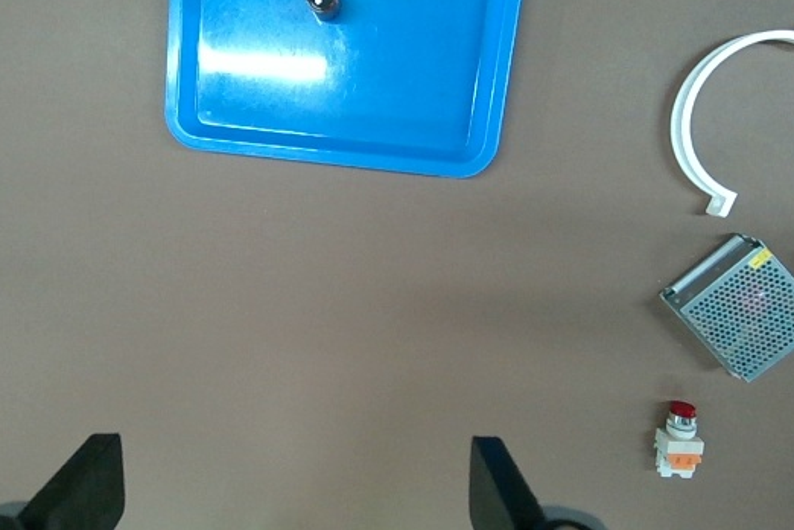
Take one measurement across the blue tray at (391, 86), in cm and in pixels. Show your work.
Real size: about 33.5 cm
Edges: (169, 7), (515, 33)
Apparent size = sqrt((515 - 169)^2 + (33 - 7)^2) = 347 px
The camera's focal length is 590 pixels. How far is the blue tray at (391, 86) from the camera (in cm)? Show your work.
Distance from the camera = focal length * real size / apparent size = 590 * 33.5 / 347 = 57.0 cm
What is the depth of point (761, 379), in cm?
63.0
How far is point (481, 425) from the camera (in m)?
0.66
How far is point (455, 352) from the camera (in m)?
0.65
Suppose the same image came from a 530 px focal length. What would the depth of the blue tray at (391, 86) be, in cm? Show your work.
Distance from the camera = focal length * real size / apparent size = 530 * 33.5 / 347 = 51.2 cm
